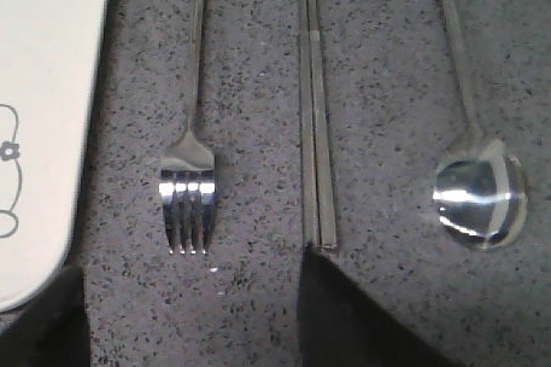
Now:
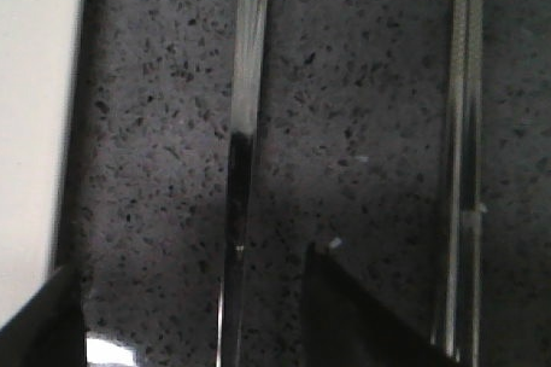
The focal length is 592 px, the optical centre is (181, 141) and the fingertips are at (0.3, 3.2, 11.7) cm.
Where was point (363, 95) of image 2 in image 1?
out of view
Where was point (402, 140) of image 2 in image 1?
[279, 12]
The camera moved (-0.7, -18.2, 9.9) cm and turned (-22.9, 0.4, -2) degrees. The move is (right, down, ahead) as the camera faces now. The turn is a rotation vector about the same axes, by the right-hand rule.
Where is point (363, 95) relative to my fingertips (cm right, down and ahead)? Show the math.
Match in image 1: out of view, so can't triangulate
Estimated depth ≈ 16.6 cm
Right of the camera = (x − centre x) × depth ÷ focal length = (363 − 181) × 16.6 ÷ 592 = 5.1 cm
Down from the camera = (y − centre y) × depth ÷ focal length = (95 − 141) × 16.6 ÷ 592 = -1.3 cm
From the fingertips = (right, down, depth) − fingertips = (5.1, -1.3, 16.6) − (0.3, 3.2, 11.7) = (4.8, -4.5, 4.9) cm
Between the fingers? no
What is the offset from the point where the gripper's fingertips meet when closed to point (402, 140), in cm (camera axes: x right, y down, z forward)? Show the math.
Match in image 1: (279, 12)
Lens distortion: small
Corrected for the turn = (279, 12) rotated by (22.9, -0.4, 2) degrees = (303, -271)
Shift in y = -271 − 140 = -411 px
Pixels from centre = -271 − 141 = -412 px
Depth = (focal length × move down − pixels from centre × move ahead) ÷ shift = (592 × (-18.2) − (-412) × 9.9) ÷ (-411) = (-10774.4 − (-4078.8)) ÷ (-411) = -6695.6 ÷ (-411) = 16.3 cm
Right of the camera = (x − centre x) × depth ÷ focal length = (402 − 181) × 16.3 ÷ 592 = 6.1 cm
Down from the camera = (y − centre y) × depth ÷ focal length = (140 − 141) × 16.3 ÷ 592 = 0.0 cm
From the fingertips = (right, down, depth) − fingertips = (6.1, 0.0, 16.3) − (0.3, 3.2, 11.7) = (5.8, -3.2, 4.6) cm
Between the fingers? no
